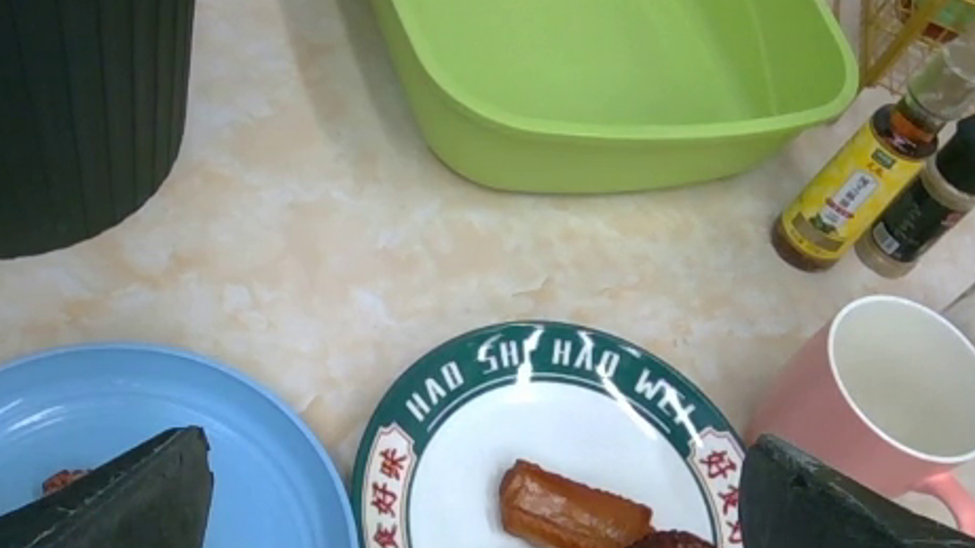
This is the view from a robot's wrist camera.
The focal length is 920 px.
[INFO] fingertips to the pink mug along approach axis (centimeters): 18.1
[INFO] L/R of the green-rimmed plate @ (x=546, y=392) w.r.t. gripper: right
[INFO] lateral correction for the pink mug (centimeters): 20.0 to the right
[INFO] claw tip to the blue plate @ (x=49, y=413) distance (centimeters): 29.8
[INFO] remaining gripper advance to the green-rimmed plate @ (x=546, y=392) (centimeters): 19.3
